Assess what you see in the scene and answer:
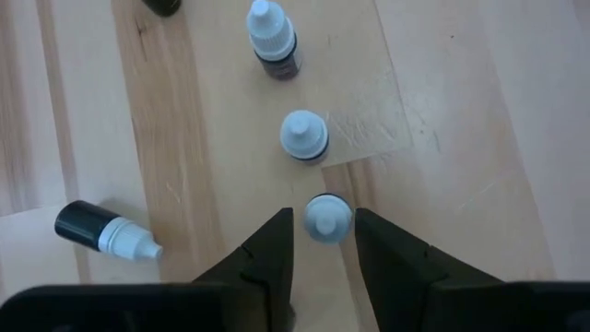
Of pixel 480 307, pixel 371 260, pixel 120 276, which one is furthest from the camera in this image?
pixel 120 276

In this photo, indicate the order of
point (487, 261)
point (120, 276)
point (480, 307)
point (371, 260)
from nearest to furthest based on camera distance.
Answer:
point (480, 307) < point (371, 260) < point (487, 261) < point (120, 276)

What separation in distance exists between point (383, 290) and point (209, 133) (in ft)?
0.35

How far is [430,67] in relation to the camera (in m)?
0.14

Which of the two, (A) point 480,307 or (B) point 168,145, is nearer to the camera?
(A) point 480,307

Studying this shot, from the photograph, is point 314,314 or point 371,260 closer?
point 371,260

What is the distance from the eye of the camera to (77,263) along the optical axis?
0.15 metres

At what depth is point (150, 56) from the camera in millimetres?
156

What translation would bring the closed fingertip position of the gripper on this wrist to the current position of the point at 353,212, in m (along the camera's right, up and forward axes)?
(0.016, -0.002, 0.029)

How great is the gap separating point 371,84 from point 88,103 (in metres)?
0.15

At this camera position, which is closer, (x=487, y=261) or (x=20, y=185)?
(x=487, y=261)

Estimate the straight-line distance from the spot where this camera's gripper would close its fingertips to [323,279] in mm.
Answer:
44

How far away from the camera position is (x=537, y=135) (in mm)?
131

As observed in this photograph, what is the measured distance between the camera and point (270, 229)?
8.7cm

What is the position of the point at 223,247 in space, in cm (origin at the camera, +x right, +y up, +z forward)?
(-3.5, -3.9, 14.5)

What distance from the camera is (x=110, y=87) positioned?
15.8cm

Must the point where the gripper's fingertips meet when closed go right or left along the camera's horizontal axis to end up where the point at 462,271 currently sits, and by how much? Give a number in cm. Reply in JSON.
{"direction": "right", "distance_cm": 2.4}

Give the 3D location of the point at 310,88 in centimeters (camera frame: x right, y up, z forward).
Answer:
(0.7, 3.8, 14.5)

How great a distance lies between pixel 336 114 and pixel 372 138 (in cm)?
2.0

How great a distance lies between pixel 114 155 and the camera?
15.5 cm

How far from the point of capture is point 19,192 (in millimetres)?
160

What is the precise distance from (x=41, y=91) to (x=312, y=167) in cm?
15.5

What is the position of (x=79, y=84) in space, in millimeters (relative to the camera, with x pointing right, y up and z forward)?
(-116, 45, 160)

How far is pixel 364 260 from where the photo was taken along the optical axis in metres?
0.09

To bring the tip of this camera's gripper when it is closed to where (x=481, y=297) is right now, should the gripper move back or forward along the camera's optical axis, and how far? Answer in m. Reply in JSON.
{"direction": "back", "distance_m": 0.066}

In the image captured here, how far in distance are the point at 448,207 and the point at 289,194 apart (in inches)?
2.84

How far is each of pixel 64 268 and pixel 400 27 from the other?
0.21m
